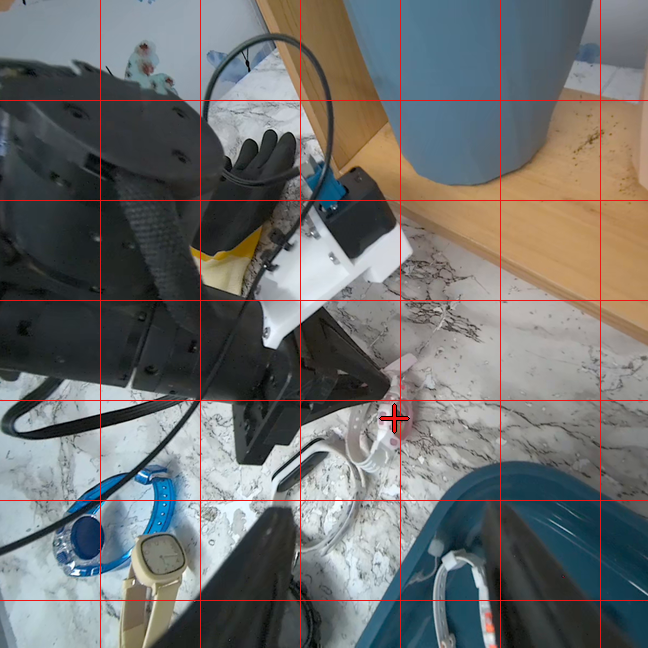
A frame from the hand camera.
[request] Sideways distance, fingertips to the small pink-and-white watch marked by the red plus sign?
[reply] Right by 1.2 cm
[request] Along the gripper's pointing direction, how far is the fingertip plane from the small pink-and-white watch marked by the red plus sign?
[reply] Roughly 12.9 cm
